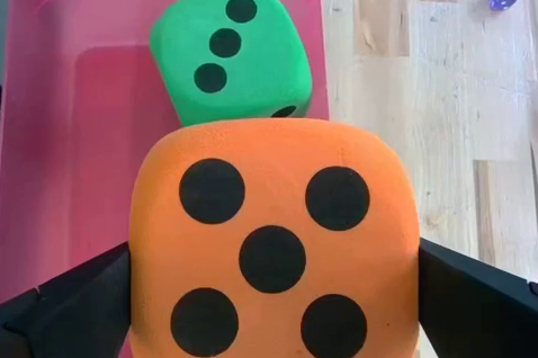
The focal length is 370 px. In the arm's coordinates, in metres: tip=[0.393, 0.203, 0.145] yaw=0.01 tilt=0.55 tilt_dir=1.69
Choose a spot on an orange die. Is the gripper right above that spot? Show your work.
Orange die: at (272, 258)
Going straight down, the gripper lands at: (280, 260)
Offset right in the image: about -0.002 m
Offset up in the image: about 0.000 m
Image right, in the arm's axes = (cos(yaw), sin(yaw)) = (cos(0.01), sin(0.01)) = (1.000, 0.010)
Image up, in the arm's axes = (-sin(yaw), cos(yaw)) = (-0.010, 1.000)
Move = offset right * image right + offset up * image up = -0.002 * (1.000, 0.010) + 0.000 * (-0.010, 1.000) = (-0.002, 0.000) m
Target = tip + move = (0.393, 0.203) + (-0.002, 0.000) = (0.391, 0.203) m
Distance to move = sqrt((-0.002)^2 + 0.000^2) = 0.002 m
Lined up (within 0.02 m)? 0.002 < 0.02, so yes
